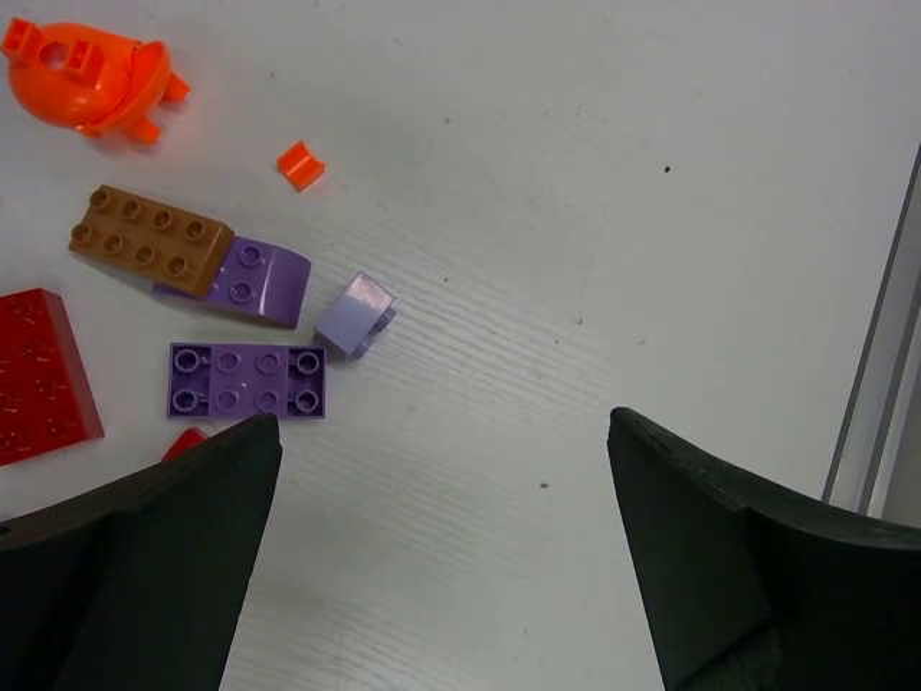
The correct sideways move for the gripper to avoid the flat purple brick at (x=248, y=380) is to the right.
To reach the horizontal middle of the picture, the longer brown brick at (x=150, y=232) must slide right.
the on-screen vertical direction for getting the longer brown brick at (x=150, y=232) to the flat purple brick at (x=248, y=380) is down
